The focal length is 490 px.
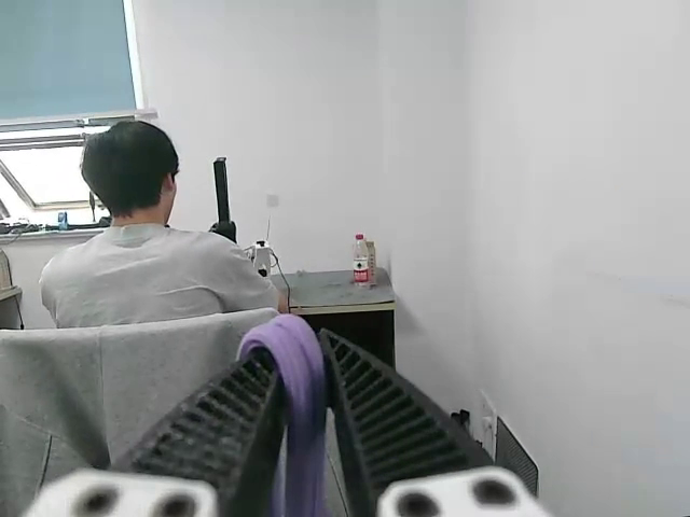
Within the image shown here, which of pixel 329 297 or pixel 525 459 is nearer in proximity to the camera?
pixel 525 459

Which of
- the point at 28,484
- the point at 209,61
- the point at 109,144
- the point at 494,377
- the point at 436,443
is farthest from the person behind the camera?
the point at 209,61

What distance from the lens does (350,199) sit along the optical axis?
209.6 cm

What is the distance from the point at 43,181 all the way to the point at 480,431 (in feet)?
7.04

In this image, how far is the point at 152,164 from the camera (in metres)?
1.00

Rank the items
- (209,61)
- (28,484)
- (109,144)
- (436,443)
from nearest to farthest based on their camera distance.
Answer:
(436,443), (28,484), (109,144), (209,61)

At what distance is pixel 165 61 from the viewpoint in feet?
6.87

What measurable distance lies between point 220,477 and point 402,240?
180.1cm

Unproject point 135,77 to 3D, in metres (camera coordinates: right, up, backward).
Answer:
(-0.875, 0.763, -2.112)

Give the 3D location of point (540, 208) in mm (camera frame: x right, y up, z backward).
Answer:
(470, 106, -1136)

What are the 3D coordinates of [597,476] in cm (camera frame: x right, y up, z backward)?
(50.0, -43.0, -94.2)

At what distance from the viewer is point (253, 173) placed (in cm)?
212.5

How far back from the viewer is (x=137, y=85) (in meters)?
2.11

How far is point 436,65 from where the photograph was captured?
1706mm

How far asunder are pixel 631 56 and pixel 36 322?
8.274 feet

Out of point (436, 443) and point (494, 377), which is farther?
point (494, 377)

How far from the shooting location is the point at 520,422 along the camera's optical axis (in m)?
1.31

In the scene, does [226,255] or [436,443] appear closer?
[436,443]

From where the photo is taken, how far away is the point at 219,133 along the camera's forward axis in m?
2.12

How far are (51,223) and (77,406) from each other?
1897mm

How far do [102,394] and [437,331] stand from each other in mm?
1335

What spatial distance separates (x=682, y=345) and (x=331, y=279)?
1.46 m

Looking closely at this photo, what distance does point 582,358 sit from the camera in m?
0.98
